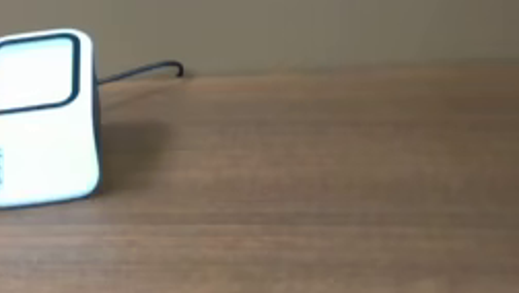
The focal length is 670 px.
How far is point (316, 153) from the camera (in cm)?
49.0
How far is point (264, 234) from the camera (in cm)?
41.2
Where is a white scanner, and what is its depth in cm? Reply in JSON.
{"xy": [33, 116], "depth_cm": 45.7}
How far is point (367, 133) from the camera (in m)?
0.51
